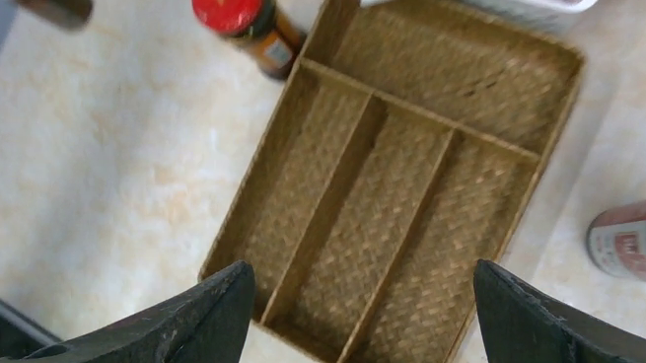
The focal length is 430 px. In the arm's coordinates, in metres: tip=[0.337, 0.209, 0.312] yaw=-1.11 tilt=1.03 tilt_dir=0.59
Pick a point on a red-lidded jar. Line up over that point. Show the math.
Red-lidded jar: at (240, 12)
Spot straight below the gripper: (430, 272)
Offset right in the picture ≈ -0.141 m
Offset up in the picture ≈ 0.212 m
Picture right, in the arm's axes = (cos(yaw), sin(yaw)) = (cos(-1.11), sin(-1.11)) = (0.445, -0.896)
Picture up, in the arm's axes = (-sin(yaw), cos(yaw)) = (0.896, 0.445)
Move = offset right × picture right + offset up × picture up = -0.141 × (0.445, -0.896) + 0.212 × (0.896, 0.445) = (0.127, 0.221) m
Goal = tip + move = (0.337, 0.209) + (0.127, 0.221) = (0.464, 0.430) m
Length of the move = √(0.127² + 0.221²) = 0.255 m
Lined up before moving (within 0.02 m)? 0.255 ≥ 0.02, so no
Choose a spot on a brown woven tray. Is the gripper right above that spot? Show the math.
Brown woven tray: at (419, 117)
Spot straight below the gripper: (430, 272)
Offset right in the picture ≈ -0.004 m
Offset up in the picture ≈ 0.147 m
Picture right, in the arm's axes = (cos(yaw), sin(yaw)) = (cos(-1.11), sin(-1.11)) = (0.445, -0.896)
Picture up, in the arm's axes = (-sin(yaw), cos(yaw)) = (0.896, 0.445)
Move = offset right × picture right + offset up × picture up = -0.004 × (0.445, -0.896) + 0.147 × (0.896, 0.445) = (0.130, 0.069) m
Goal = tip + move = (0.337, 0.209) + (0.130, 0.069) = (0.467, 0.278) m
Length of the move = √(0.130² + 0.069²) = 0.147 m
Lined up (within 0.02 m)? 0.147 ≥ 0.02, so no
